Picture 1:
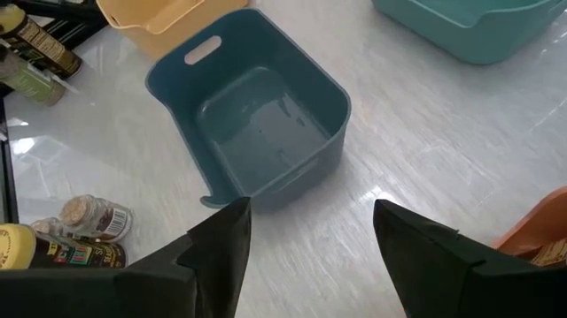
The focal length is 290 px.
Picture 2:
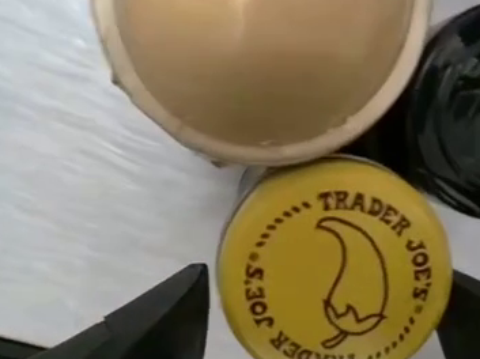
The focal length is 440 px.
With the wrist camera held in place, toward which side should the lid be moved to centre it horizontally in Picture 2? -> left
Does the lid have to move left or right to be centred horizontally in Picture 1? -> right
